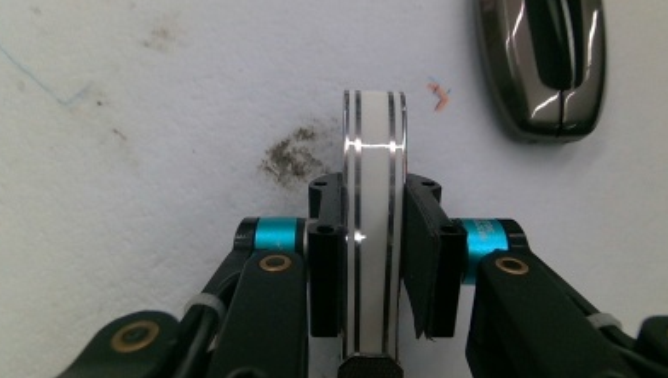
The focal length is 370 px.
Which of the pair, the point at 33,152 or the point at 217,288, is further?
the point at 33,152

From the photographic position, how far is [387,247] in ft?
0.282

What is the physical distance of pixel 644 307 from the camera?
112 mm

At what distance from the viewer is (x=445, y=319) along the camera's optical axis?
0.078 m

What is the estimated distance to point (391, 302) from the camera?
0.280 feet

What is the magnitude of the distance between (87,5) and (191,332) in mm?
148

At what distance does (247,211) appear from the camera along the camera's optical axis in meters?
0.123

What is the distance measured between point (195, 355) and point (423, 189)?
0.061 metres

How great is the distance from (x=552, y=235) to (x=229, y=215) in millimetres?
105

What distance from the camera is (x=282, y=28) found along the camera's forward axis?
141 mm

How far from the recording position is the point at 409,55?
0.136m

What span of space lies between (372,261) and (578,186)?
8.3 cm

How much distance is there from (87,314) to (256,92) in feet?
0.298

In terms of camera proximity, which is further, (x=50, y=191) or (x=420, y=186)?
(x=50, y=191)

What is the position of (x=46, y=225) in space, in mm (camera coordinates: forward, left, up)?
(124, 96, -12)

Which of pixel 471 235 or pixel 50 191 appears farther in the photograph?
pixel 50 191

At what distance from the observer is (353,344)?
0.084 m

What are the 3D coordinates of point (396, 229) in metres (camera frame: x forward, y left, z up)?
(0.087, -0.015, -0.009)

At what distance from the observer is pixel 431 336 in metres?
0.079

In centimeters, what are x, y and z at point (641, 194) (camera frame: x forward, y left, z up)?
(12.0, -10.1, -0.2)

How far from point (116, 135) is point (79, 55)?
0.127 feet

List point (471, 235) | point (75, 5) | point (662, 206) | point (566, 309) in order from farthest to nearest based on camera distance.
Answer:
point (75, 5) > point (662, 206) > point (471, 235) > point (566, 309)

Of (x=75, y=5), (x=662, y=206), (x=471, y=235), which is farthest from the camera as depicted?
(x=75, y=5)
